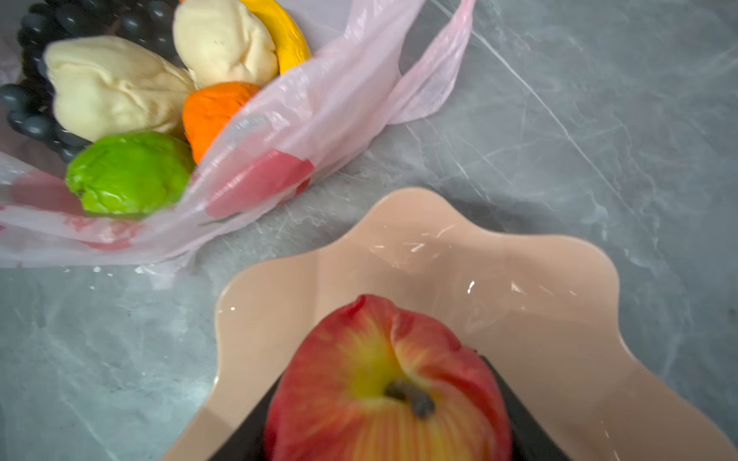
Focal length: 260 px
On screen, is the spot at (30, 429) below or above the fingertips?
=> Below
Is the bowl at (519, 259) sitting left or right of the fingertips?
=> right
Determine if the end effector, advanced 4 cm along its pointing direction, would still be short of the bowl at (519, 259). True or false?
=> True
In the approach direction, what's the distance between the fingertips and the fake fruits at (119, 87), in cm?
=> 12.2
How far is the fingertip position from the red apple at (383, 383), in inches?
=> 1.2
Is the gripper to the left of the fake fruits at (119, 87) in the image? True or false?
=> False
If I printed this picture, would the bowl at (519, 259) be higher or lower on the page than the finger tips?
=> Higher
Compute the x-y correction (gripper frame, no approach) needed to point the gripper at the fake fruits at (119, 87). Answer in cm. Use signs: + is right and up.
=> -16.5, 8.5
